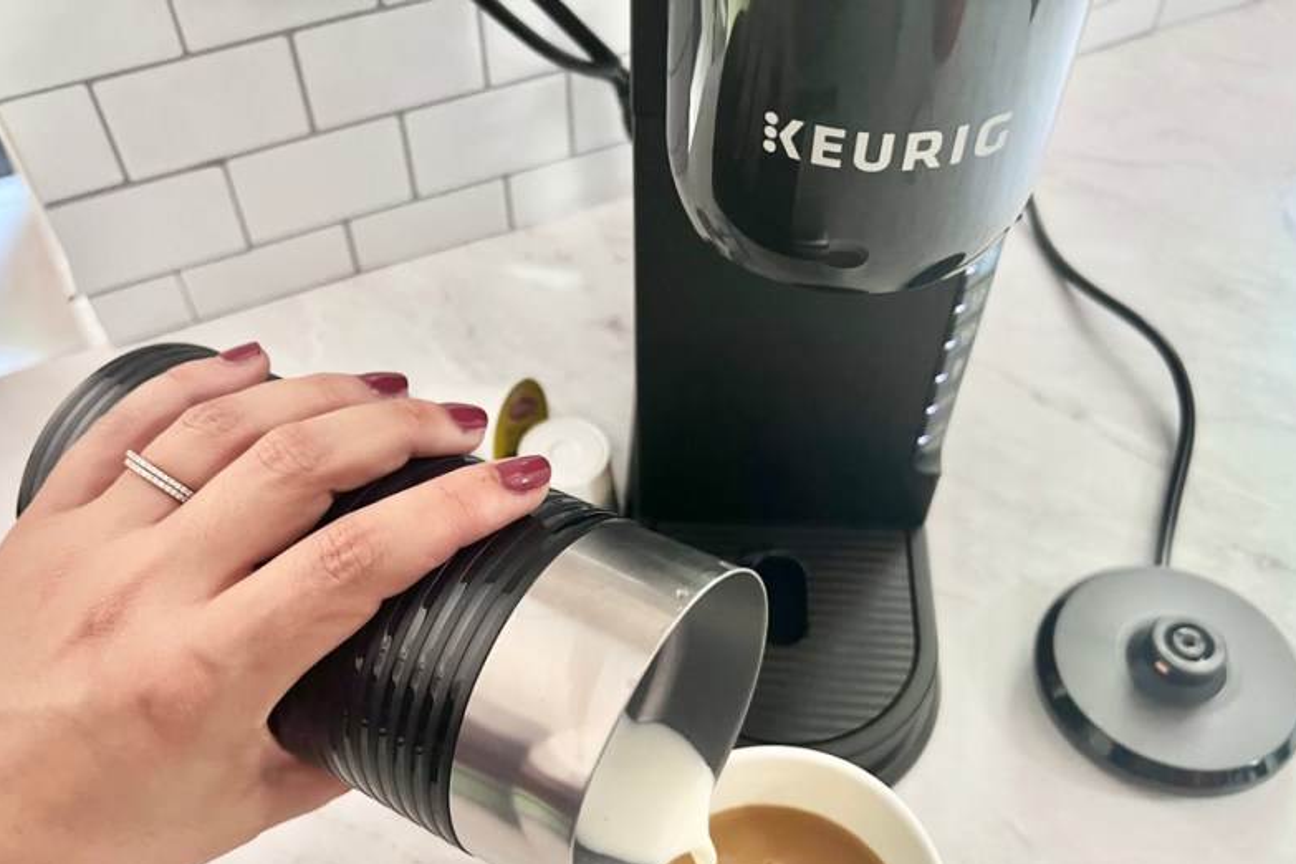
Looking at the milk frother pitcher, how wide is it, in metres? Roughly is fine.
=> About 0.09 m.
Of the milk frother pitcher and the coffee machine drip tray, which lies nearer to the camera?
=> The milk frother pitcher.
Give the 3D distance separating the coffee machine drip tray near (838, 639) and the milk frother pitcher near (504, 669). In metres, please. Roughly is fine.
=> About 0.17 m.
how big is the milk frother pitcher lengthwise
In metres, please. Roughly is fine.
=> About 0.19 m.
